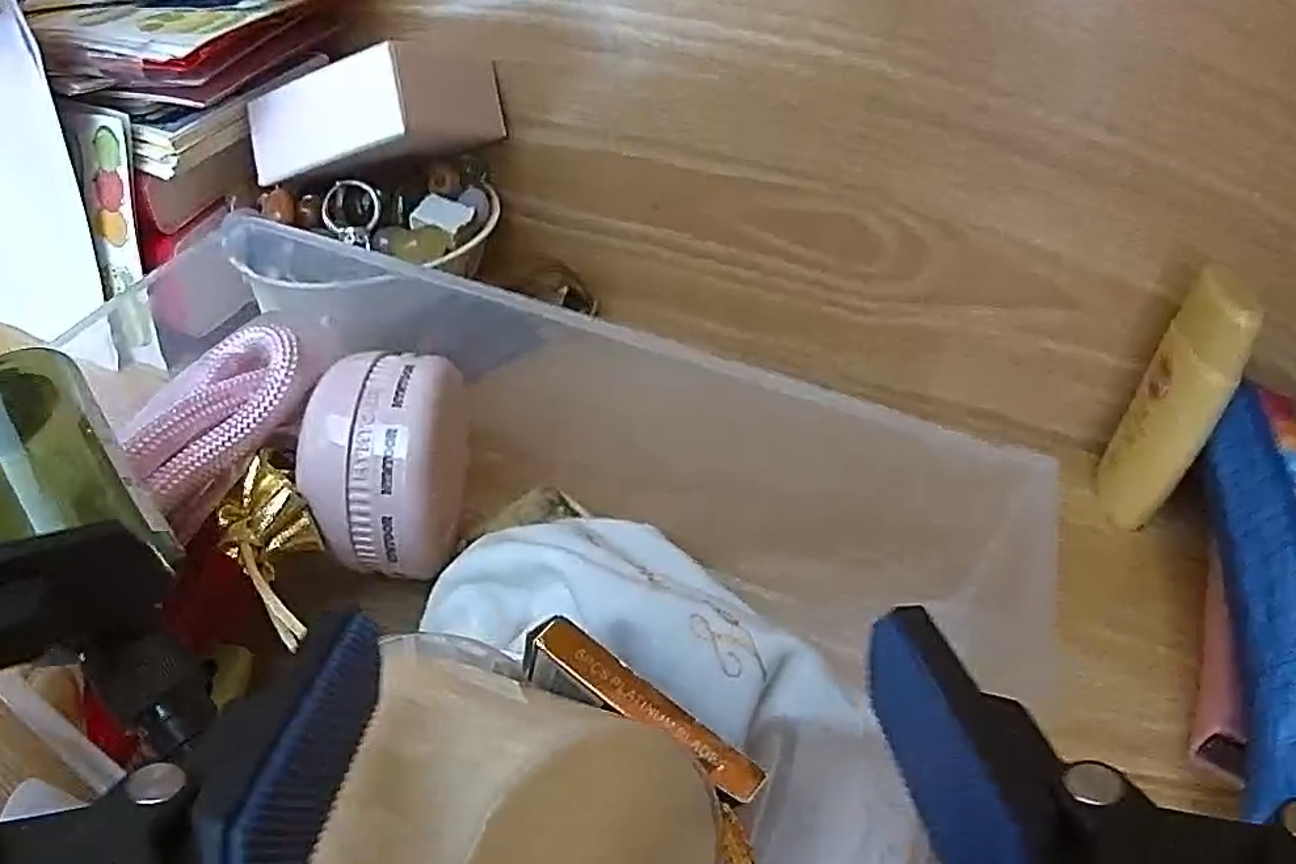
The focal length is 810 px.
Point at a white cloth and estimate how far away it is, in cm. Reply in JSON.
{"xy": [618, 578], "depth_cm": 16.5}
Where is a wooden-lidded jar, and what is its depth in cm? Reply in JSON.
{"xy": [554, 841], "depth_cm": 10.1}
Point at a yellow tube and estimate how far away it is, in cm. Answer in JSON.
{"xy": [1175, 397], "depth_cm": 23.5}
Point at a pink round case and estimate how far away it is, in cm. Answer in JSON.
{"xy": [383, 462], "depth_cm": 18.9}
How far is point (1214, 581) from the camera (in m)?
0.235
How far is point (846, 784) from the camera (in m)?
0.129
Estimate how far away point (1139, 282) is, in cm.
26.2
